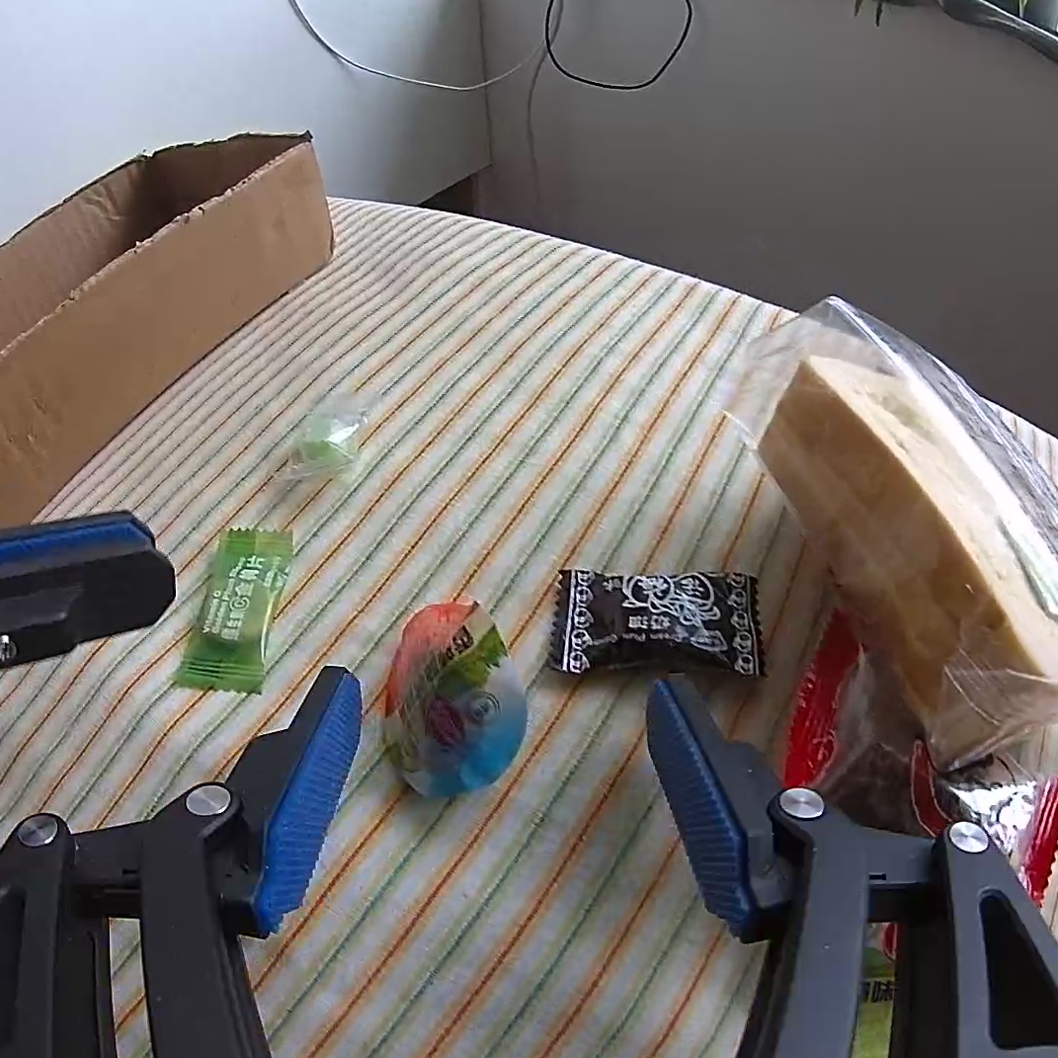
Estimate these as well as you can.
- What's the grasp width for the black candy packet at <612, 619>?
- About 0.022 m
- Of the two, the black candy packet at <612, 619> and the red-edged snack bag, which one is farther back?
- The black candy packet
